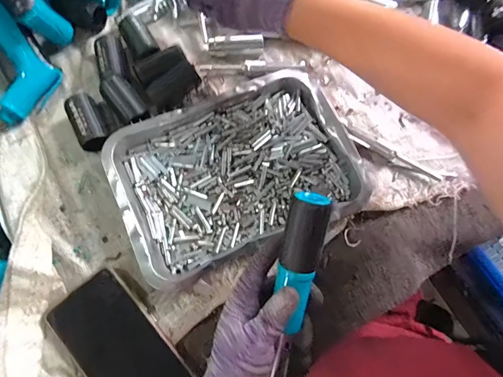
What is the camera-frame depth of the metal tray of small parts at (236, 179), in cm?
40.1
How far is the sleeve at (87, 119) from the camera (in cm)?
42.0
